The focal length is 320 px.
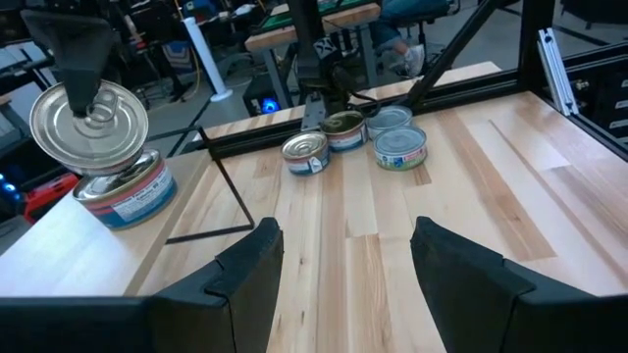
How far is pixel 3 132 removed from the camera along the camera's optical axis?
278.1 centimetres

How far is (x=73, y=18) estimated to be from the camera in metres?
0.263

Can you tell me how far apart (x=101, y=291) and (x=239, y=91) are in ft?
11.799

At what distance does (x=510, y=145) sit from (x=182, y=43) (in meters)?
4.132

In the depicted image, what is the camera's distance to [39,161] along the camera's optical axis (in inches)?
107.12

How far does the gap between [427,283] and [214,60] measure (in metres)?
4.169

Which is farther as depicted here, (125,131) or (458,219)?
(458,219)

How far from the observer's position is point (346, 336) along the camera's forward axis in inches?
12.39

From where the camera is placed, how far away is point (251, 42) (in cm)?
170.8

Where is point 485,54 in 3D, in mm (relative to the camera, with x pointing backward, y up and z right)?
(-2639, 1050, 1409)

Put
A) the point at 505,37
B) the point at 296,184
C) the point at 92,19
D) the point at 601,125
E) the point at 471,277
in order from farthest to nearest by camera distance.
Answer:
the point at 505,37 > the point at 601,125 > the point at 296,184 > the point at 92,19 > the point at 471,277

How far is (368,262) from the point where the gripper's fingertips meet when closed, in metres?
0.287

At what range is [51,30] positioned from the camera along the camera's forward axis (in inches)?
10.31

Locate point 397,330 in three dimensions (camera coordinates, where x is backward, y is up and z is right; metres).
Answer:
(-0.306, -0.147, 0.078)

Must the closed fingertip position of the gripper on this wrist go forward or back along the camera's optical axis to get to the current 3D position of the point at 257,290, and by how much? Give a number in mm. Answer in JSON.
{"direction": "back", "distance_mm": 34}

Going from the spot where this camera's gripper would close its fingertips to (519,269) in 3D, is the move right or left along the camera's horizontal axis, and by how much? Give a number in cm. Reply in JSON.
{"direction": "right", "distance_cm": 3.4}

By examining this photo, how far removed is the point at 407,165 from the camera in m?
0.496

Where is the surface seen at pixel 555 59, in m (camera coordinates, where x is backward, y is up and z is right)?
(-0.518, 0.199, 0.394)

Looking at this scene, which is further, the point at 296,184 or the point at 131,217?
the point at 296,184

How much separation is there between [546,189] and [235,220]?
0.439 metres

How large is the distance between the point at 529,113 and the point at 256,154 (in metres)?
0.514

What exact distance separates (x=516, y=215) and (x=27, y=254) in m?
0.534

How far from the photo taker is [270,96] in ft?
7.031

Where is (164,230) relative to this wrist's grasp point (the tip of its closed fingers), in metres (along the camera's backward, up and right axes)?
(-0.185, -0.029, -0.152)

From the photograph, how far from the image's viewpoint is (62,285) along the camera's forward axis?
0.260m

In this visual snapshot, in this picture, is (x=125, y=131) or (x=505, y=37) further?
(x=505, y=37)

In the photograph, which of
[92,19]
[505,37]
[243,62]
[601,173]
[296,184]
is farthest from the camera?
[243,62]
